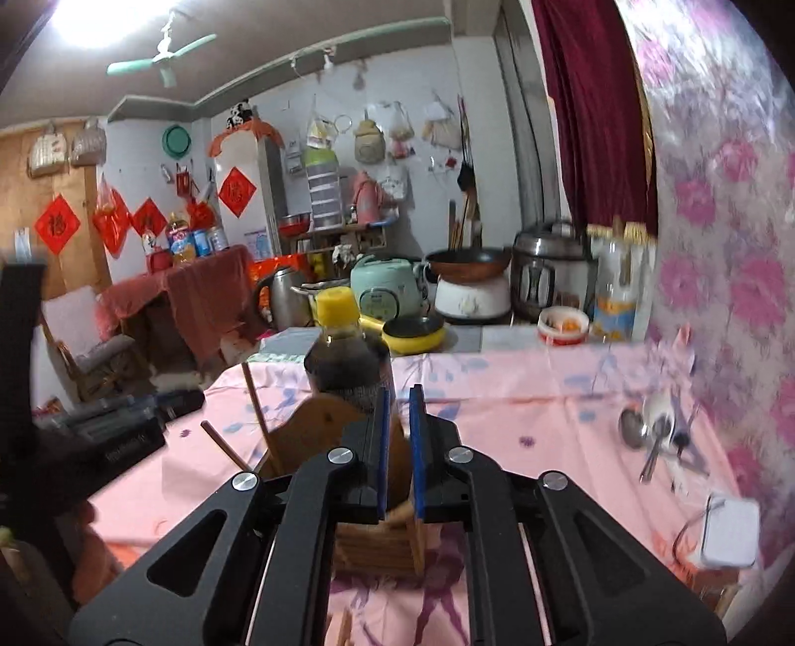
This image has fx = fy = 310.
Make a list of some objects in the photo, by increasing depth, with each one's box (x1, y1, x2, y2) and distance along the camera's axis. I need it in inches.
- wooden utensil holder: [202, 363, 425, 577]; 7.9 in
- dark bottle yellow cap: [316, 287, 359, 327]; 9.2 in
- metal spoon: [618, 409, 648, 450]; 12.7 in
- clear plastic oil bottle: [592, 217, 637, 341]; 22.1 in
- red white bowl: [537, 306, 590, 346]; 23.2 in
- yellow frying pan: [360, 314, 446, 355]; 27.2 in
- brown frying pan: [426, 248, 511, 284]; 30.9 in
- green rice cooker: [350, 255, 423, 321]; 33.8 in
- stainless steel kettle: [251, 266, 313, 331]; 38.8 in

